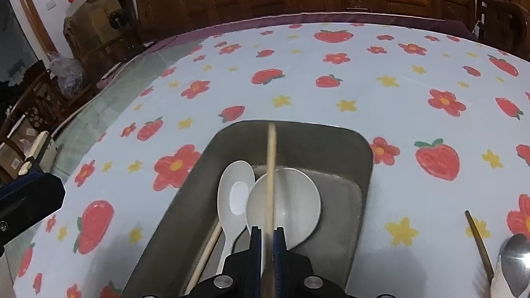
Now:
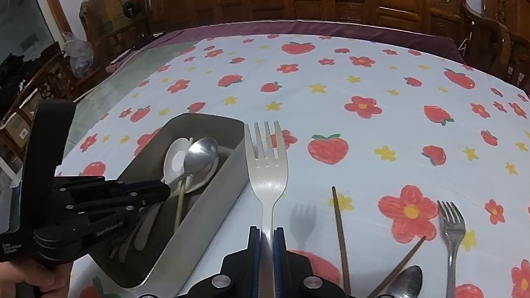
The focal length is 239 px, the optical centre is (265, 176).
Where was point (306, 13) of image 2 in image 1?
[310, 5]
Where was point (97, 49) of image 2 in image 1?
[86, 66]
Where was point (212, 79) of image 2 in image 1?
[241, 77]
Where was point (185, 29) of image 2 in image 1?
[178, 35]
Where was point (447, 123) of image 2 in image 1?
[520, 116]
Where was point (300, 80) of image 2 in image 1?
[361, 72]
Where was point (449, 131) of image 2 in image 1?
[525, 126]
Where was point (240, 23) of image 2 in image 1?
[239, 22]
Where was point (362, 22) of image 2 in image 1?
[370, 10]
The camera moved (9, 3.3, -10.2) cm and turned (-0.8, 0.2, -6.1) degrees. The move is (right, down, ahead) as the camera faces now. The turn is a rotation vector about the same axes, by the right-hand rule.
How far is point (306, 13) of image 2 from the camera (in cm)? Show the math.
Same point in image 1: (310, 5)
Lens distortion: too large to triangulate
Estimated depth ≈ 103.4 cm
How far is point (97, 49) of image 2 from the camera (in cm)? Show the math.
Same point in image 1: (86, 66)
Lens distortion: too large to triangulate
Estimated depth ≈ 126.1 cm
